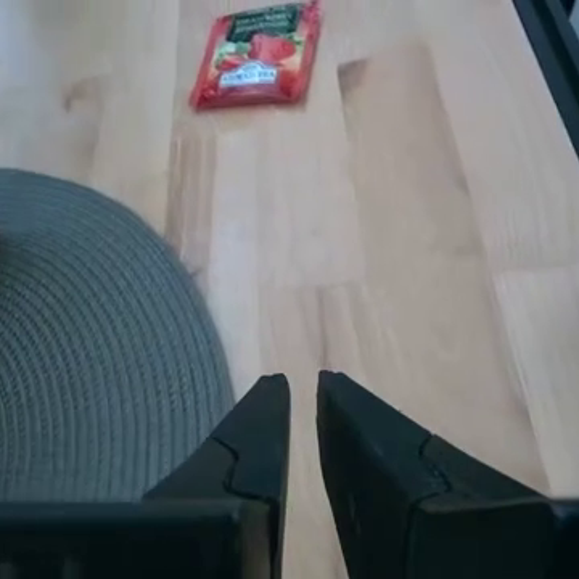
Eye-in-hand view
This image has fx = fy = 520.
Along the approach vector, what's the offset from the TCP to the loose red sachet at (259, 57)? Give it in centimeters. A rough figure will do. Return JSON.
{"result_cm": 22}

